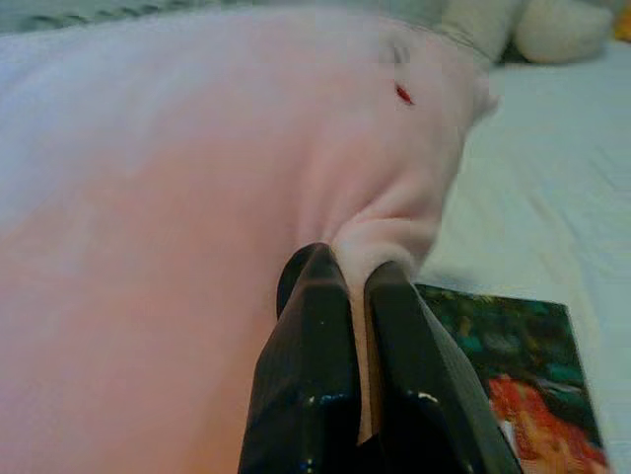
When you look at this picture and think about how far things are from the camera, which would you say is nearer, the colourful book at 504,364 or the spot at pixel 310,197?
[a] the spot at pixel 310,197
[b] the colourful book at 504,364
[a] the spot at pixel 310,197
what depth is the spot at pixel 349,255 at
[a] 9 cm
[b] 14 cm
[a] 9 cm
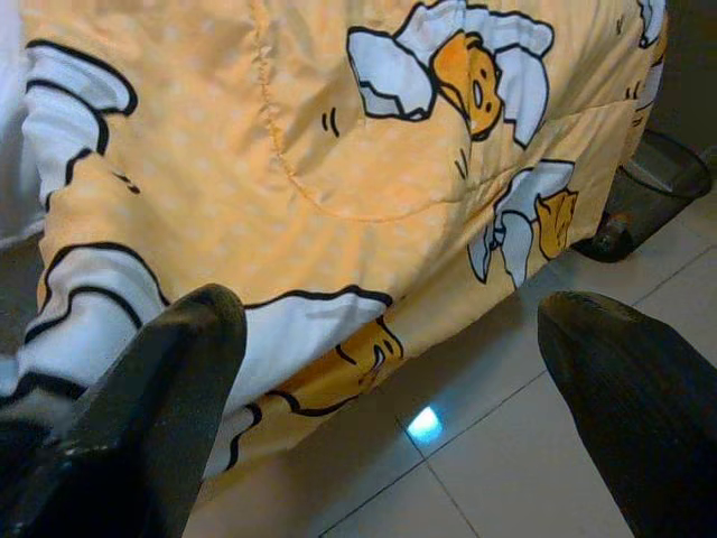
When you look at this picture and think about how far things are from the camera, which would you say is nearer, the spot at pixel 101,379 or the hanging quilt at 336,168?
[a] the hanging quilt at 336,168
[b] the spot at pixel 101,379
[b] the spot at pixel 101,379
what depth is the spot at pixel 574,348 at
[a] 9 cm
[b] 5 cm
[a] 9 cm
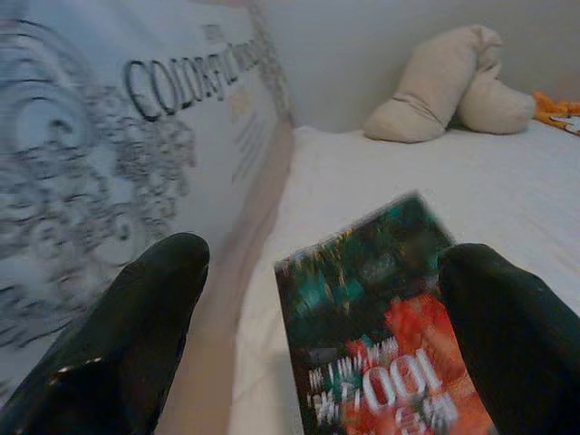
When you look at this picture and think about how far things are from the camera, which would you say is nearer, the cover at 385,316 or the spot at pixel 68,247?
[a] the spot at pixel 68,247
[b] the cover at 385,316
[a] the spot at pixel 68,247
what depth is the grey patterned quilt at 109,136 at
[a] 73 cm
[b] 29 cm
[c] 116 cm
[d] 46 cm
[b] 29 cm
